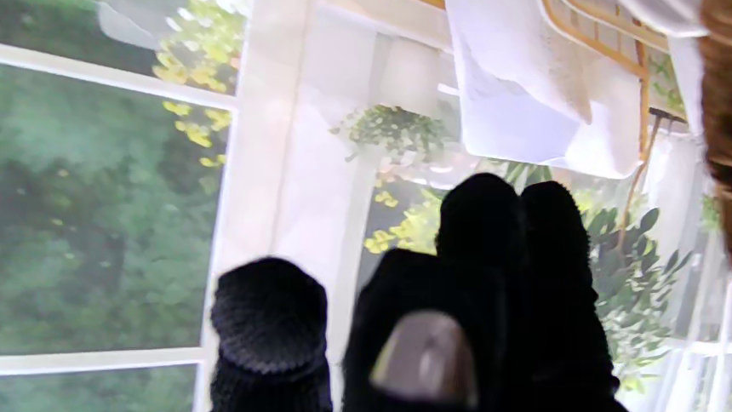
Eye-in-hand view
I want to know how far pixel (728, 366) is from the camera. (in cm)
roughly 73.4 cm

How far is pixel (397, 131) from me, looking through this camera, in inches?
roughly 18.3 in

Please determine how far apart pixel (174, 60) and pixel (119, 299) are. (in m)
roughly 0.190 m

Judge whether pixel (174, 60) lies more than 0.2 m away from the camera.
yep

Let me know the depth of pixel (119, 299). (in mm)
roughly 392 mm

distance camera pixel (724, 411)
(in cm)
roughly 74.4 cm

